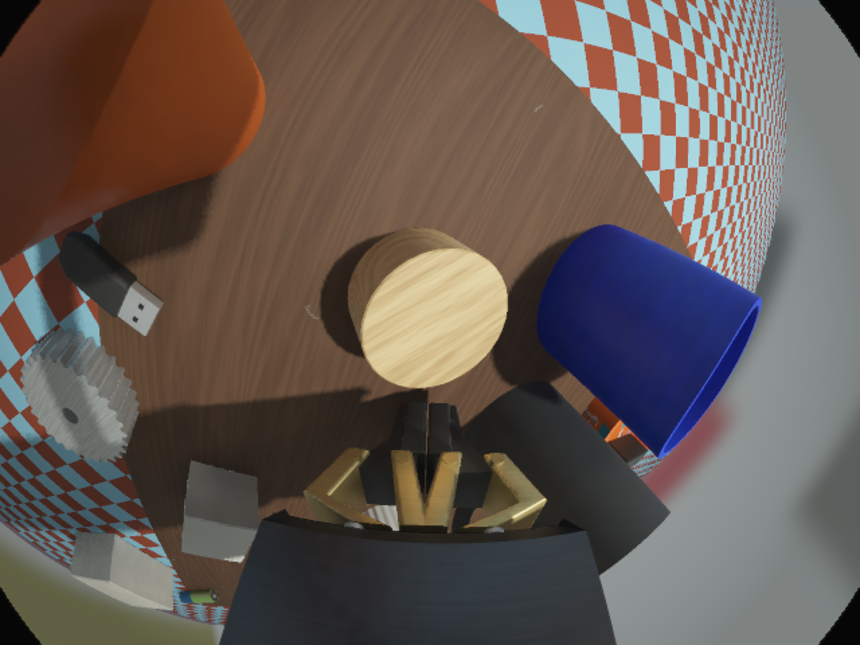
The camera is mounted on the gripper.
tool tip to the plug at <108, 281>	12.6 cm
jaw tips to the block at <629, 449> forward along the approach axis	9.0 cm
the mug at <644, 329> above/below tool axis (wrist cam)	up: 5.3 cm
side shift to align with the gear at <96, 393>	left: 10.3 cm
